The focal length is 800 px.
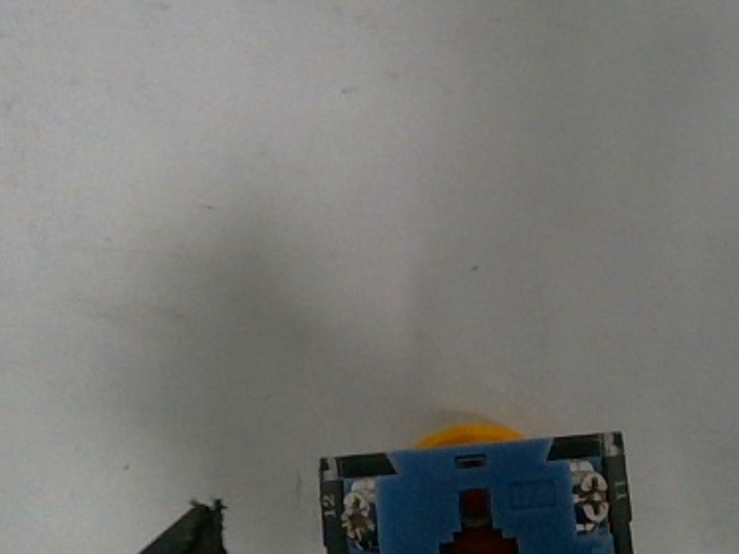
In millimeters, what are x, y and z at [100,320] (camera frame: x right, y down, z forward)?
(-57, 10, 171)

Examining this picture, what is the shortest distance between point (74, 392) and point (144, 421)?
17 mm

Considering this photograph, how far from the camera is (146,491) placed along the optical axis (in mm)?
162

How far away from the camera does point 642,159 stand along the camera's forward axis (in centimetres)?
16.6

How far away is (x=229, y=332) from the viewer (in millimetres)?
167

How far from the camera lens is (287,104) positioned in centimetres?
17.8

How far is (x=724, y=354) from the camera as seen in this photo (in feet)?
0.51

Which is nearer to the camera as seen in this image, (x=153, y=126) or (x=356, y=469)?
(x=356, y=469)

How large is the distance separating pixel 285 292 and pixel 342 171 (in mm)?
29

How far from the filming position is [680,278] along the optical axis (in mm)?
160

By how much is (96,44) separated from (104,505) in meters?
0.10

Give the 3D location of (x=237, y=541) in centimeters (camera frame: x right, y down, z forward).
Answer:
(-2.7, 5.3, 15.7)

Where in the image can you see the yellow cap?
[469, 435]

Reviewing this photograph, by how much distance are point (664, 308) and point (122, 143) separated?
0.12m

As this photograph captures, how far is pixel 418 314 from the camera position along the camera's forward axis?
16.4cm

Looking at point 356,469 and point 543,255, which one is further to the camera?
point 543,255

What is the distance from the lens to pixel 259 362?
0.542 feet
